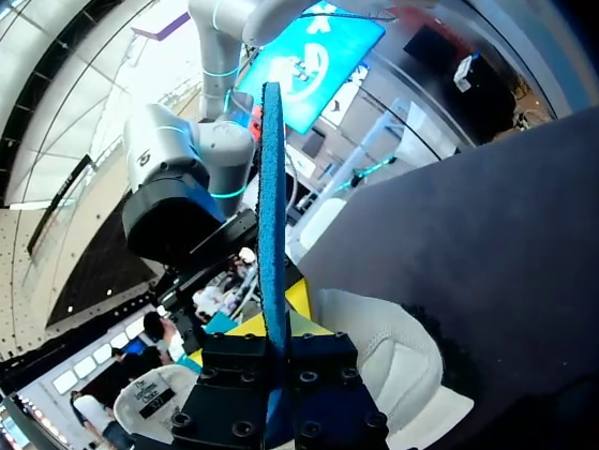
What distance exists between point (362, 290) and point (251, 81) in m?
1.626

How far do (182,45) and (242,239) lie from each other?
5.536 metres

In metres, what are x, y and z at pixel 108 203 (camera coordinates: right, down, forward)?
(-4.899, -0.578, 4.317)

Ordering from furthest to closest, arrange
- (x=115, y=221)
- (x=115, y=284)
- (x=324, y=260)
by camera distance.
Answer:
(x=115, y=284) > (x=115, y=221) > (x=324, y=260)

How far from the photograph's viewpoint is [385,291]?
0.916ft

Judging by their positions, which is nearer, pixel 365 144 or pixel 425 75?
pixel 425 75

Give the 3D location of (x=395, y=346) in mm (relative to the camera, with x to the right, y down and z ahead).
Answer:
(48, 58, 91)

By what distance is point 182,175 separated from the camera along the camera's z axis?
0.194 meters

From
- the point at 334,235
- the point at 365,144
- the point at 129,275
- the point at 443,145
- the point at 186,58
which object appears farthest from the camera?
the point at 129,275

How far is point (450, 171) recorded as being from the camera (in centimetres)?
31.0

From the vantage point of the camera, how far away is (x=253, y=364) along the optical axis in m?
0.063

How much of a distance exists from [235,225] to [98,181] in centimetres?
680.2

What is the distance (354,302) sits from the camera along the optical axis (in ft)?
0.370

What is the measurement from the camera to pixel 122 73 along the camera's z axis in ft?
9.233

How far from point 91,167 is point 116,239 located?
7.321ft

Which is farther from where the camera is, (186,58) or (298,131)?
(186,58)

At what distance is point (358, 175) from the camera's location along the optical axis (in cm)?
436.3

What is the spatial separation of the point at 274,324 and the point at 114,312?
7.932 metres

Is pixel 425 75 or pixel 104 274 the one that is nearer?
pixel 425 75

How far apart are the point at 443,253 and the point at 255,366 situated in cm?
24.0

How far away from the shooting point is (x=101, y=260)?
4736mm

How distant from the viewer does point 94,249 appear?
173.39 inches

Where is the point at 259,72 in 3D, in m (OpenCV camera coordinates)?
(-0.263, -1.105, 1.353)
